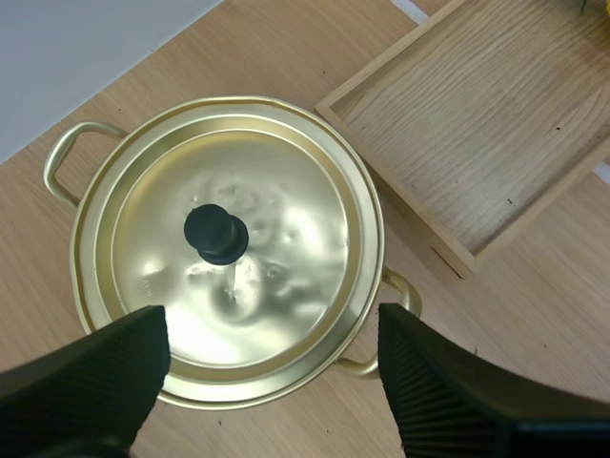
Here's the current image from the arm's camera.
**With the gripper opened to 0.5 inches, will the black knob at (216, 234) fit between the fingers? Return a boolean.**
false

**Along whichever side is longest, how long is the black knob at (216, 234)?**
1.4 inches

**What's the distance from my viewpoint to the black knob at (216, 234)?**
6.8 inches

